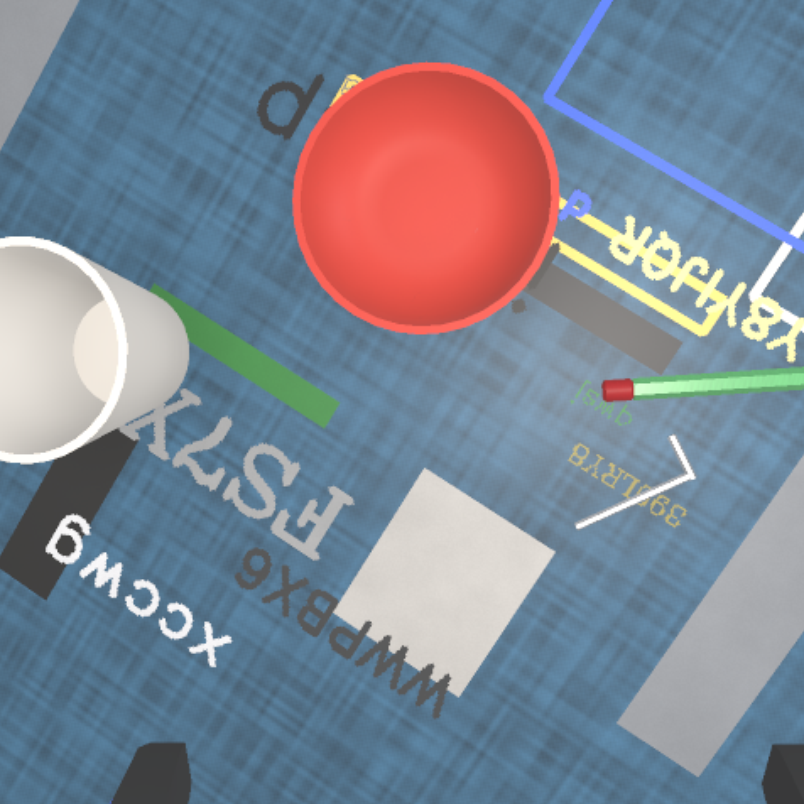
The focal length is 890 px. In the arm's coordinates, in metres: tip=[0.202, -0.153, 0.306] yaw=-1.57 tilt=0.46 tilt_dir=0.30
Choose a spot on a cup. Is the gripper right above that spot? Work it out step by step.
Cup: at (44, 350)
Going straight down, the gripper lands at: (514, 494)
Gap right in the image: about -0.185 m
Gap up in the image: about 0.058 m
Image right, in the arm's axes = (cos(yaw), sin(yaw)) = (cos(-1.57), sin(-1.57)) = (0.001, -1.000)
Image up, in the arm's axes = (-sin(yaw), cos(yaw)) = (1.000, 0.001)
Move = gap right * image right + gap up * image up = -0.185 * (0.001, -1.000) + 0.058 * (1.000, 0.001) = (0.058, 0.185) m
Target = tip + move = (0.202, -0.153) + (0.058, 0.185) = (0.260, 0.032) m
Length of the move = sqrt(0.058^2 + 0.185^2) = 0.194 m
Lined up (within 0.02 m)? 0.194 >= 0.02, so no
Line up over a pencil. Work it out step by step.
Pencil: at (750, 380)
Going straight down, the gripper lands at: (514, 494)
Gap right in the image: about 0.086 m
Gap up in the image: about 0.046 m
Image right, in the arm's axes = (cos(yaw), sin(yaw)) = (cos(-1.57), sin(-1.57)) = (0.001, -1.000)
Image up, in the arm's axes = (-sin(yaw), cos(yaw)) = (1.000, 0.001)
Move = gap right * image right + gap up * image up = 0.086 * (0.001, -1.000) + 0.046 * (1.000, 0.001) = (0.046, -0.086) m
Target = tip + move = (0.202, -0.153) + (0.046, -0.086) = (0.248, -0.239) m
Length of the move = sqrt(0.046^2 + (-0.086)^2) = 0.098 m
Lined up already (within 0.02 m)? 0.098 >= 0.02, so no
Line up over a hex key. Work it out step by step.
Hex key: at (649, 492)
Going straight down, the gripper lands at: (514, 494)
Gap right in the image: about 0.051 m
Gap up in the image: about 0.003 m
Image right, in the arm's axes = (cos(yaw), sin(yaw)) = (cos(-1.57), sin(-1.57)) = (0.001, -1.000)
Image up, in the arm's axes = (-sin(yaw), cos(yaw)) = (1.000, 0.001)
Move = gap right * image right + gap up * image up = 0.051 * (0.001, -1.000) + 0.003 * (1.000, 0.001) = (0.003, -0.051) m
Target = tip + move = (0.202, -0.153) + (0.003, -0.051) = (0.205, -0.204) m
Length of the move = sqrt(0.003^2 + (-0.051)^2) = 0.051 m
Lined up already (within 0.02 m)? 0.051 >= 0.02, so no
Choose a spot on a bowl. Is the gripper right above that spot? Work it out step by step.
Bowl: at (426, 198)
Going straight down, the gripper lands at: (514, 494)
Gap right in the image: about -0.034 m
Gap up in the image: about 0.116 m
Image right, in the arm's axes = (cos(yaw), sin(yaw)) = (cos(-1.57), sin(-1.57)) = (0.001, -1.000)
Image up, in the arm's axes = (-sin(yaw), cos(yaw)) = (1.000, 0.001)
Move = gap right * image right + gap up * image up = -0.034 * (0.001, -1.000) + 0.116 * (1.000, 0.001) = (0.116, 0.034) m
Target = tip + move = (0.202, -0.153) + (0.116, 0.034) = (0.318, -0.119) m
Length of the move = sqrt(0.116^2 + 0.034^2) = 0.121 m
Lined up (within 0.02 m)? 0.121 >= 0.02, so no
